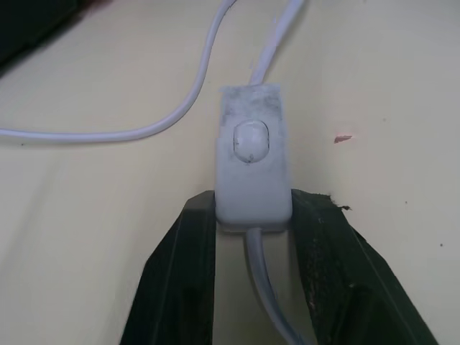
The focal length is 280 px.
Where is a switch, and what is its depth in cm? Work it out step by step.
Position in the image: (254, 154)
Opposite edges: (233, 141), (269, 141)
Size in pixels = 269 − 233 = 36 px
Real size ≈ 1.3 cm
Distance from the camera = focal length × real size ÷ size in pixels = 280 × 1.3 ÷ 36 = 10.1 cm
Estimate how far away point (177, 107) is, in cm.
13.4
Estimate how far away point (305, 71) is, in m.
0.127
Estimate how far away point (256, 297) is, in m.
0.087
